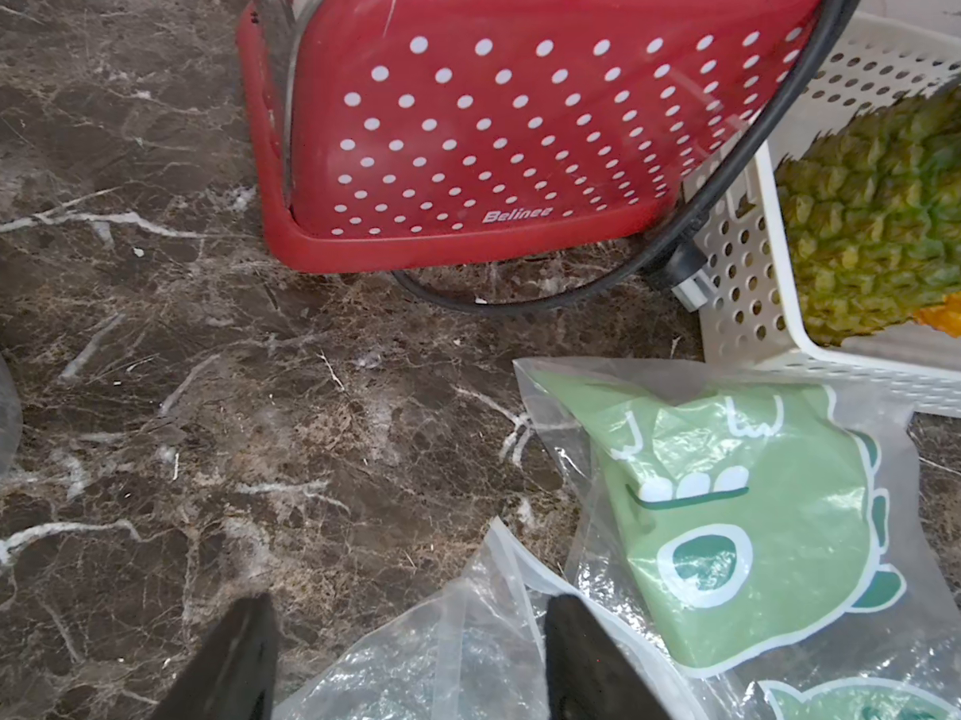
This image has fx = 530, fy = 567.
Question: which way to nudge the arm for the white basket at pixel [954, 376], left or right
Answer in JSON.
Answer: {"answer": "right"}

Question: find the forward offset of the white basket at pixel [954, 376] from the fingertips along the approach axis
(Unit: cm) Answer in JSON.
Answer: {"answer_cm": 18.3}

